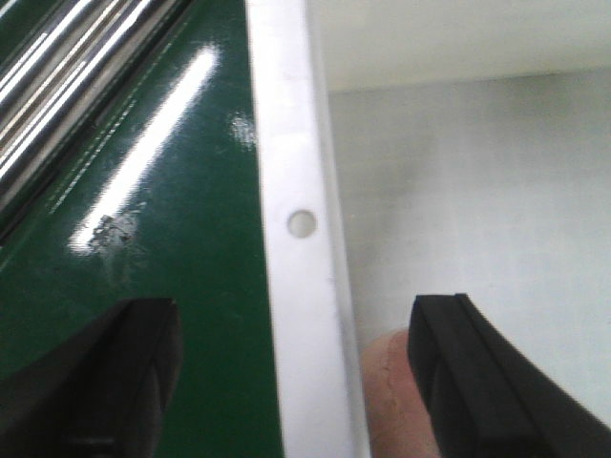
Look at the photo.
From the brown-pink plush ball at (391, 391), how far is point (69, 26)? [cm] Tell me briefly. Answer: 34.2 cm
If I'm looking through this camera, how far away is the brown-pink plush ball at (391, 391)? [cm] Tell me briefly. Answer: Roughly 23.4 cm from the viewpoint.
Tell me how far into the scene point (340, 145) sits, measured from the camera. [cm] Tell me briefly. Answer: 32.8 cm or so.
does point (263, 197) exceed 6 cm in distance from the camera
Answer yes or no. Answer: Yes.
